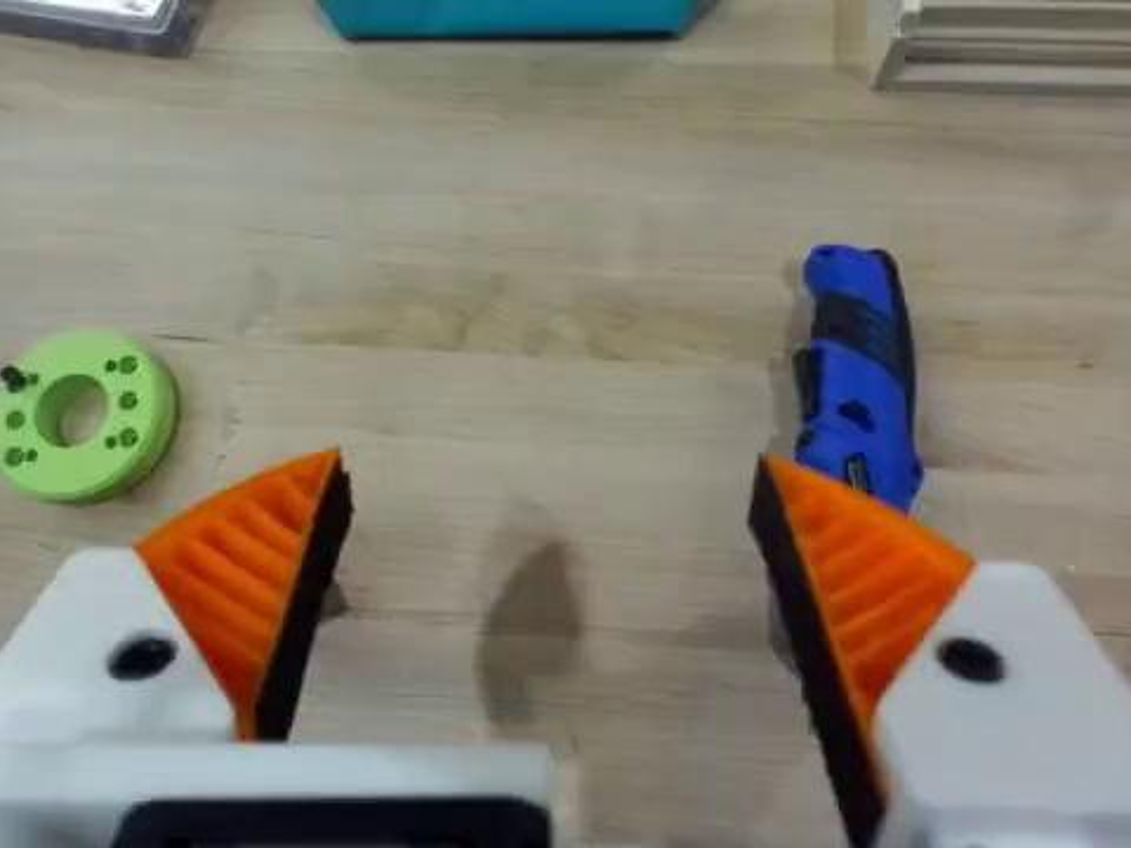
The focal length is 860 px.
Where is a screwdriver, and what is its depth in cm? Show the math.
Position in the image: (858, 375)
Edge pixels: (795, 378), (915, 378)
Span in the image = 915 - 795 = 120 px
True span ~ 5.3 cm
Depth = focal length * true span / span in the image = 860 * 5.3 / 120 = 38.0 cm
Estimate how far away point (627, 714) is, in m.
0.390
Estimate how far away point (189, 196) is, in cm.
48.8
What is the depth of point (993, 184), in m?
0.457
